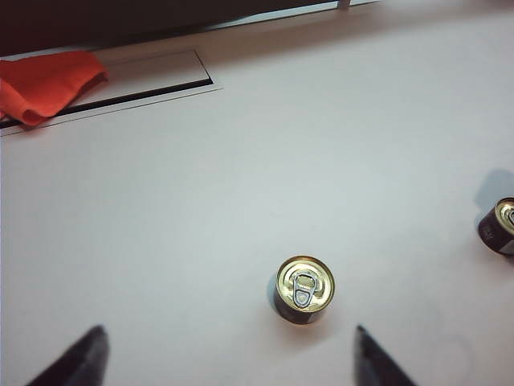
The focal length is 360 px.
the carried can at (303, 289) depth along approach from the jaw tips: 18cm.
L/R of the carried can at (303, 289) w.r.t. gripper: Right.
